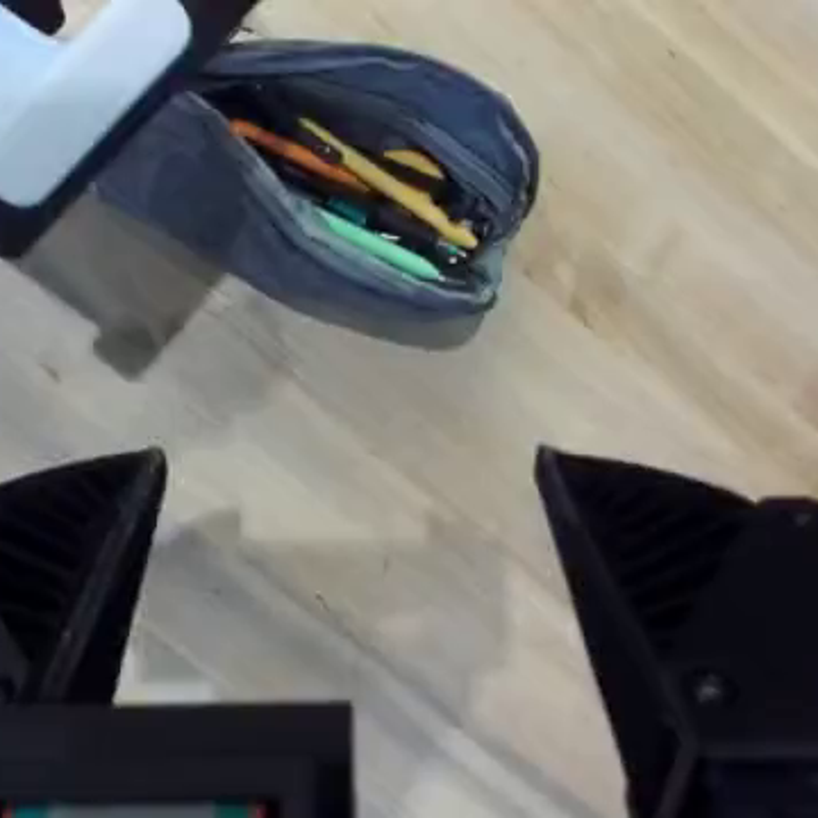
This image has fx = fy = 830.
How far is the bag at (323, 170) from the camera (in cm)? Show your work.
True size ≈ 13.7 cm
Opposite edges: (274, 297), (373, 45)
Apparent size = √((373 - 274)² + (297 - 45)²) = 271 px
Depth = focal length × true size / apparent size = 830 × 13.7 / 271 = 42.0 cm
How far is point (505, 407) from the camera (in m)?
0.47
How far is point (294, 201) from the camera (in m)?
0.39
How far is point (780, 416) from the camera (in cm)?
50.2
